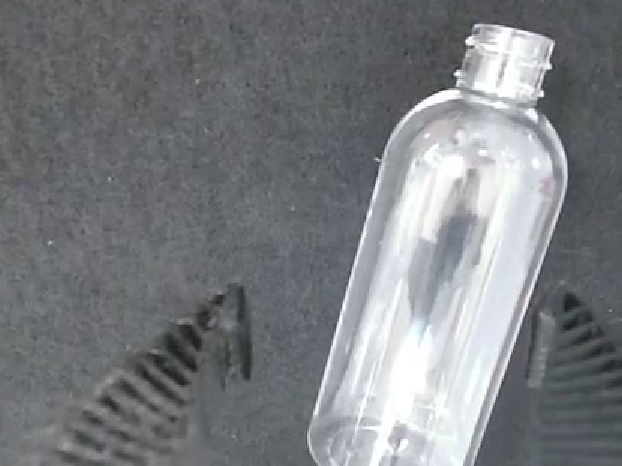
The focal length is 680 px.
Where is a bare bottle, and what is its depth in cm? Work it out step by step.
Pixel: (448, 270)
Edge pixels: (360, 237), (531, 293)
Size in pixels = √((531 − 360)² + (293 − 237)²) = 180 px
Actual size ≈ 4.0 cm
Depth = focal length × actual size / size in pixels = 680 × 4.0 / 180 = 15.1 cm
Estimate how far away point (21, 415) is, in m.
0.186
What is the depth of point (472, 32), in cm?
16.5
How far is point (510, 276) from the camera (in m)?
0.147
